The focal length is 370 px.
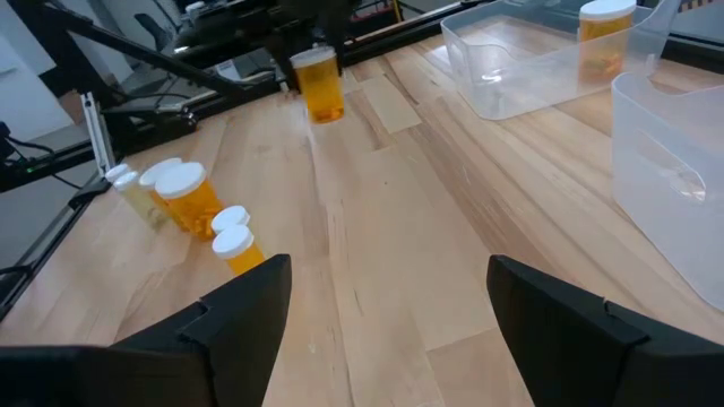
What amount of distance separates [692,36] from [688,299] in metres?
0.314

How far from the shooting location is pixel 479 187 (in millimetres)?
306

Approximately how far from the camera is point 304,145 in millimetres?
467

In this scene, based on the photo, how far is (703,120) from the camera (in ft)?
0.683

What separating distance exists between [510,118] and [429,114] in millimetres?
95

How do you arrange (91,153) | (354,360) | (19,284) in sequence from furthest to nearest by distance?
(91,153) > (19,284) > (354,360)

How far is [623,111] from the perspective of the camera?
0.214m

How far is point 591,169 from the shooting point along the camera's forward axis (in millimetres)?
285

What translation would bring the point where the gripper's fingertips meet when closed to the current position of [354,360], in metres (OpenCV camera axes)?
(-0.014, 0.073, 0.108)

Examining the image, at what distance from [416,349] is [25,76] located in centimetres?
449.9

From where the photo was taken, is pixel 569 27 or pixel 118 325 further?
pixel 569 27

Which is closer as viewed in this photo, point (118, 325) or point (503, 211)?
point (503, 211)

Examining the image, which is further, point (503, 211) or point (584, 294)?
point (503, 211)

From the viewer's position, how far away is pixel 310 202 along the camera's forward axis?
1.184ft

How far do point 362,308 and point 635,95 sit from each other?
0.214m

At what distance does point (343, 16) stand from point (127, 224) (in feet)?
1.136

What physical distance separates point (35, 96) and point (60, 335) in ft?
13.939

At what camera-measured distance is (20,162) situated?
67.5 centimetres

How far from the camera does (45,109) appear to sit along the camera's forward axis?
341.8 cm

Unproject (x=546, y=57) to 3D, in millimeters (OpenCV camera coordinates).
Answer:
(175, -140, 344)

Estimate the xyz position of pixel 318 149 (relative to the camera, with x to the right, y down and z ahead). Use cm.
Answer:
(-5.1, -6.7, 44.7)

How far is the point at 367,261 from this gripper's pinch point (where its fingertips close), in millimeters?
170

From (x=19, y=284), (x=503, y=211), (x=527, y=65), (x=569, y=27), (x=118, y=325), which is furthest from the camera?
(x=569, y=27)

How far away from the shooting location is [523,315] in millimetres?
88

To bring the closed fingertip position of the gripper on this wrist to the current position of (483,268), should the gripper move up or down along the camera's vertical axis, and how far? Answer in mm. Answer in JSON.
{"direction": "down", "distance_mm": 23}

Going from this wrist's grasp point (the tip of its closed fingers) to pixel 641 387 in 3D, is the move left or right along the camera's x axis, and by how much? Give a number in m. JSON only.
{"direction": "right", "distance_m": 0.033}

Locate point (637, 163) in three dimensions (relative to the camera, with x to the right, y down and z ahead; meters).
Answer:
(0.163, -0.025, 0.214)
